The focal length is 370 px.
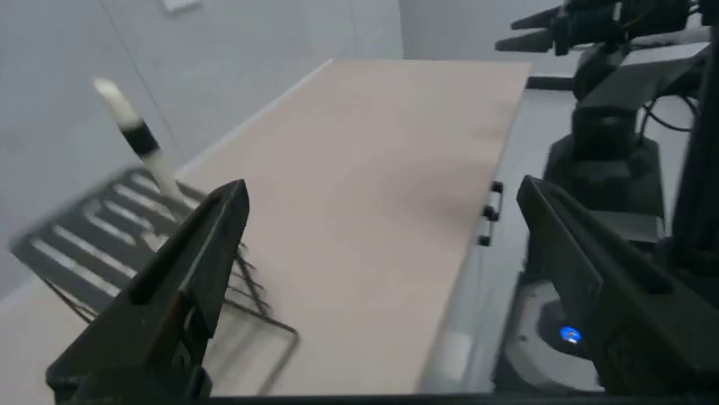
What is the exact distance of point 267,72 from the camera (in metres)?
0.96

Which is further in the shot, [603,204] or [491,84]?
[491,84]

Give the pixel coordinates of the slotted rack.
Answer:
(91, 243)

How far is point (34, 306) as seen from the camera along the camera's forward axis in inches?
19.43

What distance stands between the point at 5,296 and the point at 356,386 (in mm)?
532

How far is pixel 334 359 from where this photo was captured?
0.38 meters

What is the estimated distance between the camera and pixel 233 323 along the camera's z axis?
1.395 ft

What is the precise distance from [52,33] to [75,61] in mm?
45

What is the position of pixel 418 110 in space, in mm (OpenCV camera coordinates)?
(130, -209, 797)

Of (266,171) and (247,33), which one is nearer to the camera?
(266,171)

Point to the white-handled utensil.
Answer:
[142, 134]

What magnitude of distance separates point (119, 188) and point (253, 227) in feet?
0.89

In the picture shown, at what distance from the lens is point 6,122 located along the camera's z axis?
51.1 cm

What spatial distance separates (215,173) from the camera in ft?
2.28

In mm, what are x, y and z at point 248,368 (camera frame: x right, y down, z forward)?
(-116, 171, 383)

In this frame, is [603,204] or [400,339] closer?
[400,339]

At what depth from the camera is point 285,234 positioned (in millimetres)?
538

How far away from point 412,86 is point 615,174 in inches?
20.01

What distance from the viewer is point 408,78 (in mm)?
942
